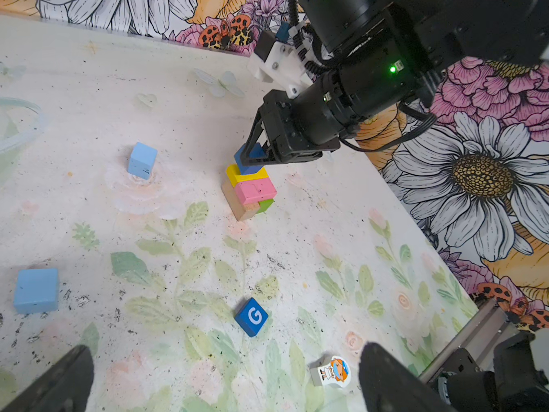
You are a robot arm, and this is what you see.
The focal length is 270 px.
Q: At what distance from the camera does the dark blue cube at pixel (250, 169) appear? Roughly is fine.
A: roughly 0.39 m
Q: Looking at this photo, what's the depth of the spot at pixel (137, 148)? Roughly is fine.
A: roughly 0.34 m
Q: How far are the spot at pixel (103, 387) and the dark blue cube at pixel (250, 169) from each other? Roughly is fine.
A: roughly 0.28 m
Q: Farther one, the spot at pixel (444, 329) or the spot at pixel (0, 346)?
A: the spot at pixel (444, 329)
